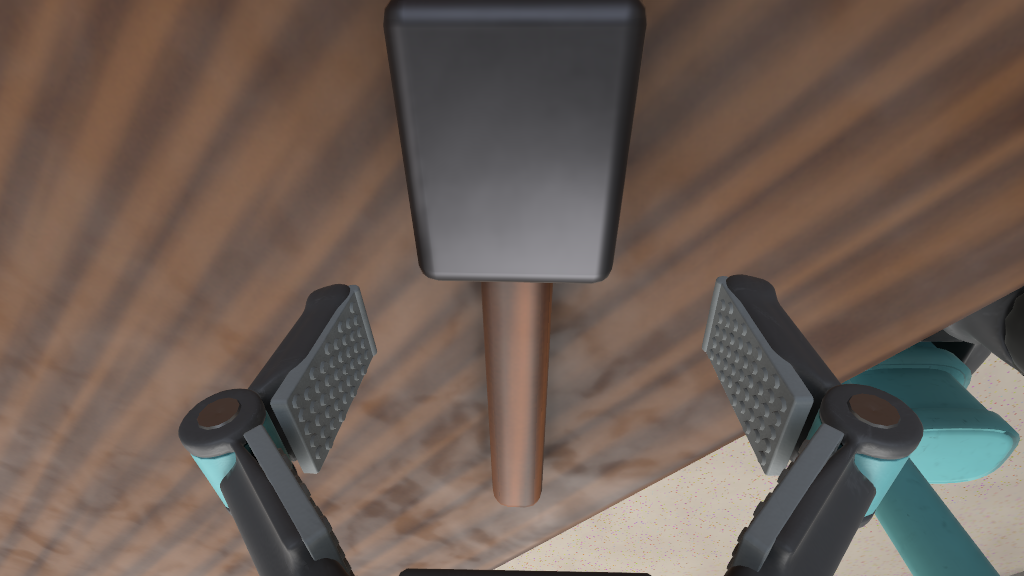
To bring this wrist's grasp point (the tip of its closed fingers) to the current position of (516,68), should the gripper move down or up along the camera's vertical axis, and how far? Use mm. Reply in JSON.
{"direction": "up", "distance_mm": 54}

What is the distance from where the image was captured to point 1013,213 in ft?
0.514

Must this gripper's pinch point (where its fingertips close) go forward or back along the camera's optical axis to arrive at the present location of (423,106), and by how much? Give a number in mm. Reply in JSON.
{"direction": "back", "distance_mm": 30}

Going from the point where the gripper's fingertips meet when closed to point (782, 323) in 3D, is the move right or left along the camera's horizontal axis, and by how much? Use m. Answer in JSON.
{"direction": "right", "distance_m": 0.055}

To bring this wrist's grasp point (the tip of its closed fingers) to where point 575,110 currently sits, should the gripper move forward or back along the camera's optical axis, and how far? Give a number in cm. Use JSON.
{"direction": "back", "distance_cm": 3.1}

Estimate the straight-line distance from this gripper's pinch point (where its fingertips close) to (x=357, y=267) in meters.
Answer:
0.080

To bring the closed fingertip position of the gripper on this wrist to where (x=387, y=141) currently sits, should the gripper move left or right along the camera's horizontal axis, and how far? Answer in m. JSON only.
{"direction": "left", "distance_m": 0.047}

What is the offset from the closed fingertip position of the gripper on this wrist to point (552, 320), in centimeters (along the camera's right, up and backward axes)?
(1.0, -0.6, -5.4)

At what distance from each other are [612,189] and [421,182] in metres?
0.047

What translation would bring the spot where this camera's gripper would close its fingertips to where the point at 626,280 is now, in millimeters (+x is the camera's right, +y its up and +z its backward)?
(36, 10, -42)

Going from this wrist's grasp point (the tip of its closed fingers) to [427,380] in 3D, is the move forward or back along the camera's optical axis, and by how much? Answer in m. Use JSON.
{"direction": "forward", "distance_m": 0.075}

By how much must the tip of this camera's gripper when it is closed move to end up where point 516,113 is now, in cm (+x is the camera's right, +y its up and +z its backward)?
(-0.5, 4.6, 3.0)

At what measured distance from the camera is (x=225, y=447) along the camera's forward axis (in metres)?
0.089

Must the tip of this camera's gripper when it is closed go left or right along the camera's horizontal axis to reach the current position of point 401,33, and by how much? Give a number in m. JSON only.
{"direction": "left", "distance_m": 0.029}

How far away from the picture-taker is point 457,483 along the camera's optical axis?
0.252 m

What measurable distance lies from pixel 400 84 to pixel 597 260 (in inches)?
2.55

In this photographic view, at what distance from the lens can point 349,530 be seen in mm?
283

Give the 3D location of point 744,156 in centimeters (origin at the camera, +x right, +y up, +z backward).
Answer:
(7.4, 4.2, -15.0)

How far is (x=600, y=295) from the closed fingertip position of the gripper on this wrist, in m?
0.054

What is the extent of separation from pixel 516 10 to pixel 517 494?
0.641ft
